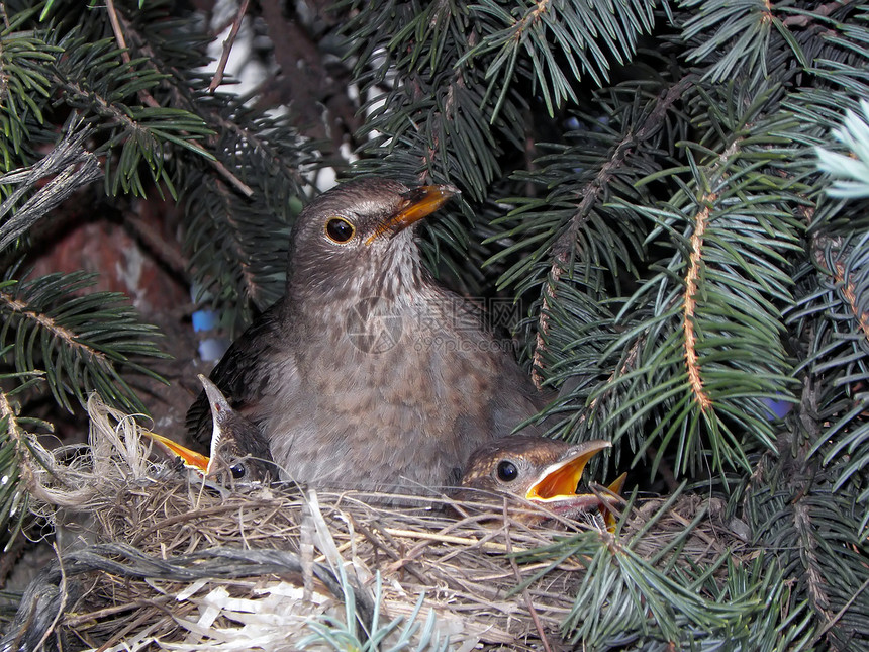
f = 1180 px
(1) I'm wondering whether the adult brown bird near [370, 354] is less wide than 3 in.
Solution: no
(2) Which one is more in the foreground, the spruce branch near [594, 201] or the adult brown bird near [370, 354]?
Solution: the spruce branch
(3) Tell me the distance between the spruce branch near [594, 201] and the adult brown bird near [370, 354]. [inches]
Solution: 3.9 in
